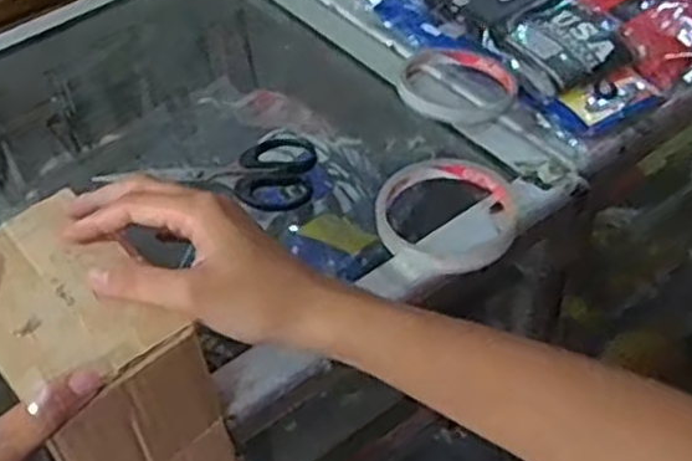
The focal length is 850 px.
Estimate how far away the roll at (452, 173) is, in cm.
52.3
